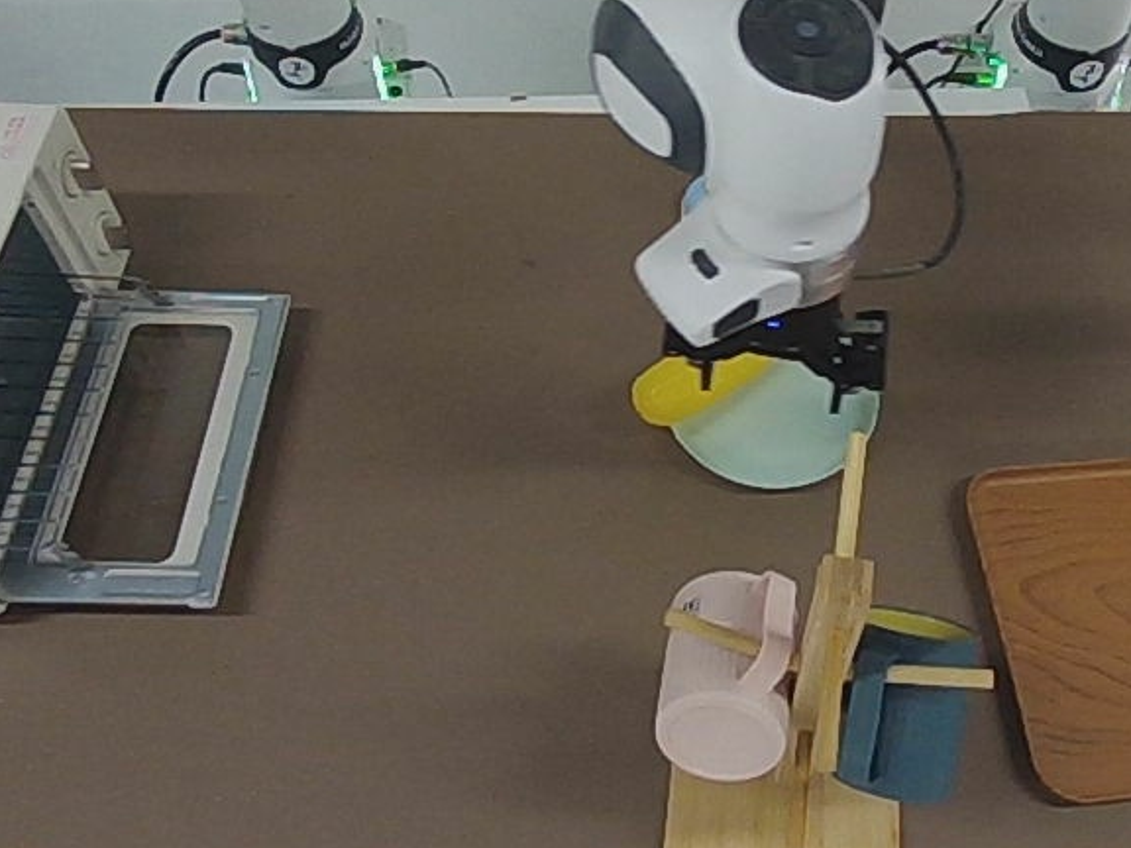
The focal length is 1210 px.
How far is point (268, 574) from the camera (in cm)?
94.2
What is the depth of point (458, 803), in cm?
84.3
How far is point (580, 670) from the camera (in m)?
0.901
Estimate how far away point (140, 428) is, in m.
1.014
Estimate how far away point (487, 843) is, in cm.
82.8
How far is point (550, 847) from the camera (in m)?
0.827
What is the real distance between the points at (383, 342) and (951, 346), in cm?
50.6
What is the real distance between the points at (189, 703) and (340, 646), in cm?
11.2
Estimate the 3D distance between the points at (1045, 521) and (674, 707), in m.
0.413
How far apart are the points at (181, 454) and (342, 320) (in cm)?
17.9
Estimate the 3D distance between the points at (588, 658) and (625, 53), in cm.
48.7
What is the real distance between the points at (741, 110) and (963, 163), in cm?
71.2
